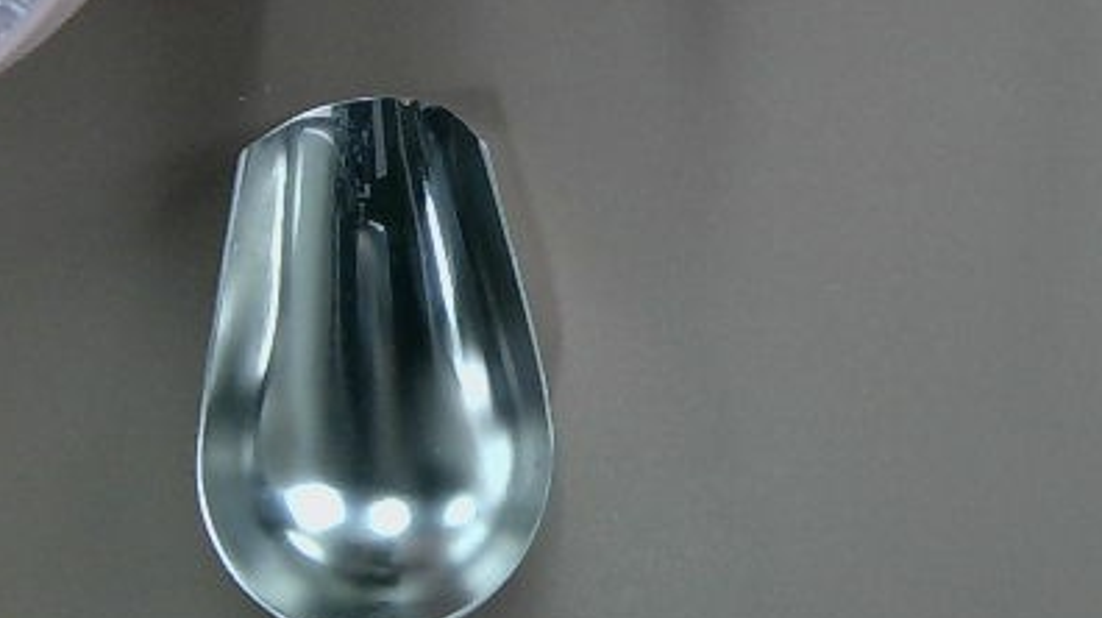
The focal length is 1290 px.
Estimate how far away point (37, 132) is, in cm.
37.7
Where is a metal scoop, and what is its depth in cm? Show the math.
Location: (379, 444)
Endpoints: (200, 442), (547, 488)
Span in the image = sqrt((547 - 200)**2 + (488 - 442)**2) = 350 px
Physical span ~ 9.6 cm
Distance = focal length * physical span / span in the image = 1290 * 9.6 / 350 = 35.4 cm
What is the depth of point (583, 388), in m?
0.389
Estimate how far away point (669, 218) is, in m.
0.384
